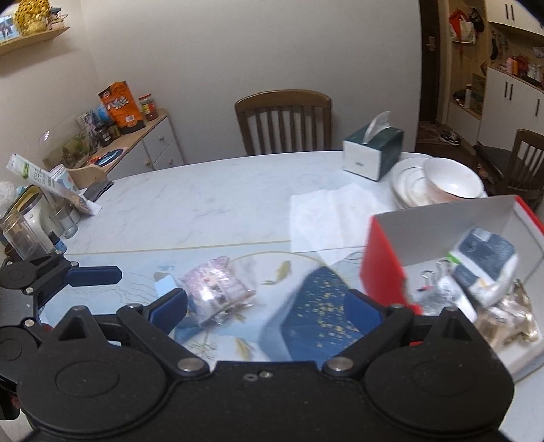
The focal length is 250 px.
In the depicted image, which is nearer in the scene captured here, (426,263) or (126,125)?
(426,263)

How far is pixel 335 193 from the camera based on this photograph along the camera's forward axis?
460 millimetres

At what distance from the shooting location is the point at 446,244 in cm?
30.3

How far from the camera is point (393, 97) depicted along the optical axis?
39.63 inches

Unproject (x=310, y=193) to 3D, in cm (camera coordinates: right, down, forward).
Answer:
(8.2, -7.4, 47.8)

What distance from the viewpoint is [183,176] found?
615mm

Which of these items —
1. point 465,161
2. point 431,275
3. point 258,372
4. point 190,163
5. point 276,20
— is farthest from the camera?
point 465,161

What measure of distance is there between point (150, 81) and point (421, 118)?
9.453 feet

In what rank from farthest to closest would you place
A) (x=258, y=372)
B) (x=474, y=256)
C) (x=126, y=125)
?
(x=126, y=125) → (x=474, y=256) → (x=258, y=372)

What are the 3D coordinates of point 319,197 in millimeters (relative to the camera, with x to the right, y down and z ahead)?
(97, -65, 462)

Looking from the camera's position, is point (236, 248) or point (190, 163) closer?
point (236, 248)

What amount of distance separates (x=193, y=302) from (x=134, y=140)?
85.4 centimetres

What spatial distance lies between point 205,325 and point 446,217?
0.345m

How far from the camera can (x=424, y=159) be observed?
16.92 inches

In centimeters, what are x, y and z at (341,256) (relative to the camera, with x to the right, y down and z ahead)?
(10.9, 3.6, 36.2)

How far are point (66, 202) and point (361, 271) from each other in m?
0.681

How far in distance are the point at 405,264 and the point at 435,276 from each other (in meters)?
0.051

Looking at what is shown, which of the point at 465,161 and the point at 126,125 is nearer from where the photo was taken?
the point at 126,125

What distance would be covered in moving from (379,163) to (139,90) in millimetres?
1213

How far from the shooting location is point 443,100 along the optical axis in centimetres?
210.9

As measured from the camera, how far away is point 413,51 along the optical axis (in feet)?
2.679

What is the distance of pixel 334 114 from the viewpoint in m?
1.114

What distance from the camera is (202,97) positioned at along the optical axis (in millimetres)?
1081
